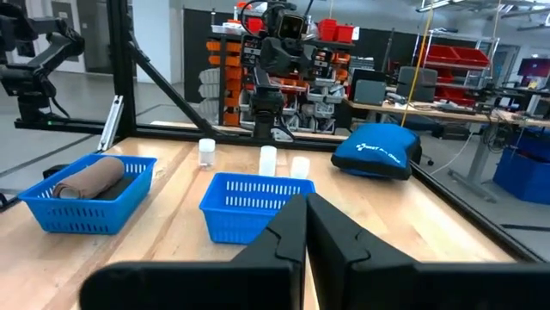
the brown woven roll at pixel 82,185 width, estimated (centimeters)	4
